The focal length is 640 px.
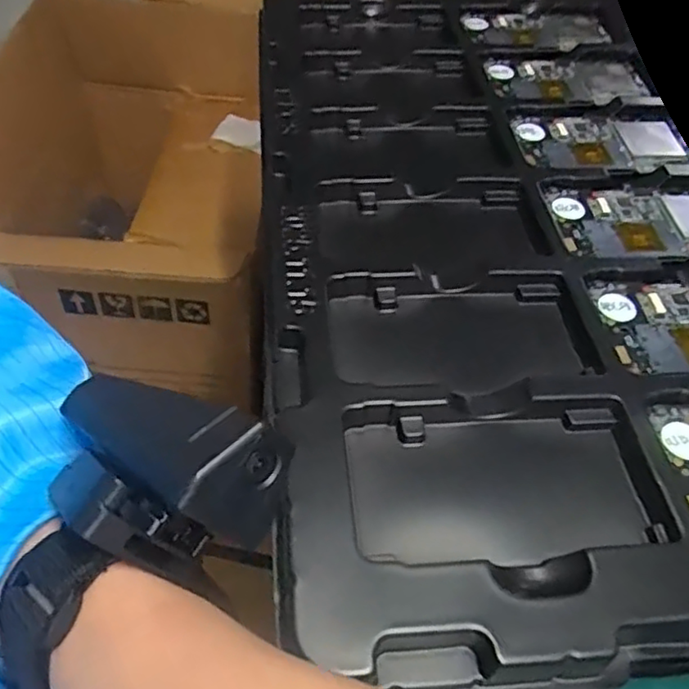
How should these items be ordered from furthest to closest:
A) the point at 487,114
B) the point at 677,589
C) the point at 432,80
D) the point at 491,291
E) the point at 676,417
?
the point at 432,80 → the point at 487,114 → the point at 491,291 → the point at 676,417 → the point at 677,589

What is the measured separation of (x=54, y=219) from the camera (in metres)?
1.001

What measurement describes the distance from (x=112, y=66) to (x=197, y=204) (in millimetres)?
501

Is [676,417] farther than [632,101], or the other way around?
[632,101]

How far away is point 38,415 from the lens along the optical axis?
0.202 m

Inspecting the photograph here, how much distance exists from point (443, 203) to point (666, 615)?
0.268m

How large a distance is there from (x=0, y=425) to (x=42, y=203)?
87.6 cm

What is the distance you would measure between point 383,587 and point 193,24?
1138 millimetres

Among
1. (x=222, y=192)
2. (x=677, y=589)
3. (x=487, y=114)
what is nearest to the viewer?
(x=677, y=589)

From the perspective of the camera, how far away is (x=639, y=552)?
25.2 cm

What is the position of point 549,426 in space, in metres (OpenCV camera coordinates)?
(0.098, 0.039, 0.305)

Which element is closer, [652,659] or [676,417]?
[652,659]

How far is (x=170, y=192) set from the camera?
35.33 inches

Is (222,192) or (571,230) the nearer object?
(571,230)

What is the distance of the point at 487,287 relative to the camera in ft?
1.177

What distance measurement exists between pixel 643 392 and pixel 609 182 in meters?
0.174

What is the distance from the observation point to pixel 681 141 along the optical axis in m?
0.456

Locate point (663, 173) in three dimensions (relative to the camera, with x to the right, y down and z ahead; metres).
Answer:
(0.213, -0.115, 0.426)

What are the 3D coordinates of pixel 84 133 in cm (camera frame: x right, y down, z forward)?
(-40.7, -33.0, 99.6)

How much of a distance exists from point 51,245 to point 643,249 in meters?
0.692

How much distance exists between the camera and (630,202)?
40.9cm

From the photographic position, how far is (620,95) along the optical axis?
493 mm

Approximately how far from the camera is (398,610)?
23.0 cm
